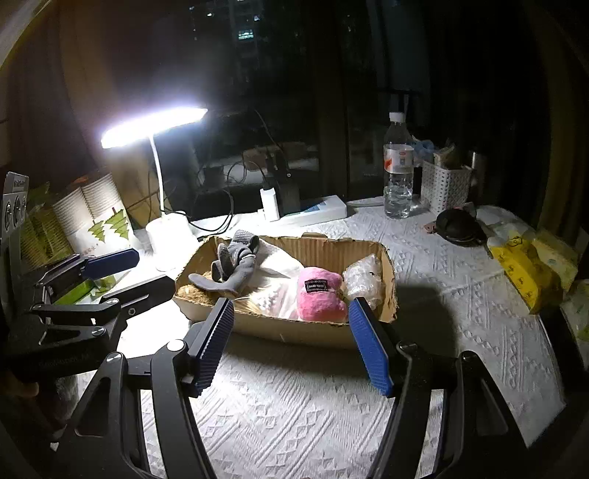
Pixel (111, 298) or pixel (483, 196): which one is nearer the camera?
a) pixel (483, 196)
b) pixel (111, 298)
b)
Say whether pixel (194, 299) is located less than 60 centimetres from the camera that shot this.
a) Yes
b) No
a)
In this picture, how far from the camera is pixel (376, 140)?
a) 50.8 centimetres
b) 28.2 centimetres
a)
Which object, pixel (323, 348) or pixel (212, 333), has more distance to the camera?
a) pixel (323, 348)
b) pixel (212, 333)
a)
